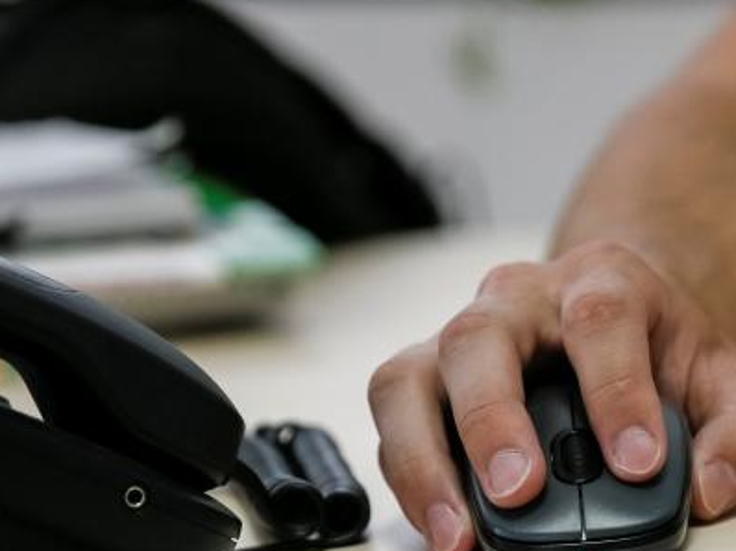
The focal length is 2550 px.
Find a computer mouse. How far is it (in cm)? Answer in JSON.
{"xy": [583, 492], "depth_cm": 63.8}
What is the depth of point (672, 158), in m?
0.928
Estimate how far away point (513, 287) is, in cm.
69.5
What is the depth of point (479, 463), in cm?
64.0
